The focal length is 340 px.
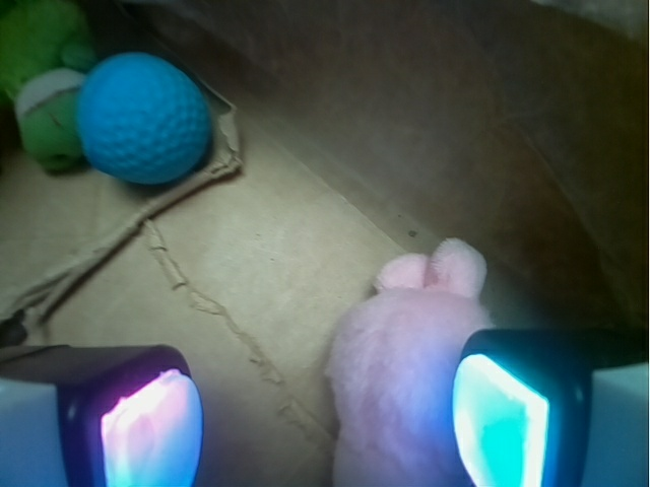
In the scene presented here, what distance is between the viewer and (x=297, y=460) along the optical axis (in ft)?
0.34

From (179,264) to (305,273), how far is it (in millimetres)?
45

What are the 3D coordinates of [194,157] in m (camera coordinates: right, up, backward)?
(-0.038, 0.031, -0.112)

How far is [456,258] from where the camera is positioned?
0.09 m

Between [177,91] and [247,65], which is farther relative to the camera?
[247,65]

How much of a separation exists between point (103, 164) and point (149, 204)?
23 mm

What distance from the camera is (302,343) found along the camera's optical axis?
0.11 meters

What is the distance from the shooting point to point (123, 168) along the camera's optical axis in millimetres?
100

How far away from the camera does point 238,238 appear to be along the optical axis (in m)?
0.12

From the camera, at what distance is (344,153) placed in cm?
13.1

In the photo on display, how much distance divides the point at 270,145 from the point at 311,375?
8.9 cm

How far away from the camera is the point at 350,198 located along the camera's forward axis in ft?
0.43

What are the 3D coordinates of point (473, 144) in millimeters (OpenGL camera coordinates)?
(53, 33, -105)

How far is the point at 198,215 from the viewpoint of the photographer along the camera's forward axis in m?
0.12

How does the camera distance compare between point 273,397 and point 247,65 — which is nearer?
point 273,397

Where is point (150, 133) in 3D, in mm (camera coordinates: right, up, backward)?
(-46, 34, -96)

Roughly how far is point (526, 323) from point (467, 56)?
9.1 centimetres

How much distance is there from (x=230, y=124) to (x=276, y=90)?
31mm

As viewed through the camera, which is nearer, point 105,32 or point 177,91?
point 177,91

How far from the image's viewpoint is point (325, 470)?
0.338 ft

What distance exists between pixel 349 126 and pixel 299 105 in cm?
2.3
